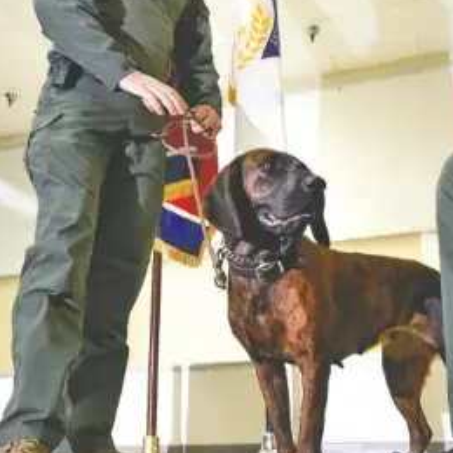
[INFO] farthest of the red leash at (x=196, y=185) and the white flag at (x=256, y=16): white flag
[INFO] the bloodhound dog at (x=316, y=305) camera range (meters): 2.30
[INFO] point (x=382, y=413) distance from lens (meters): 3.10
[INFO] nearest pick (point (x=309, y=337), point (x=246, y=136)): point (x=309, y=337)
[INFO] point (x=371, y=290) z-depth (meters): 2.59
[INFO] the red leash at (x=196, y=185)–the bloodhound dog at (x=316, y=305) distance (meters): 0.36
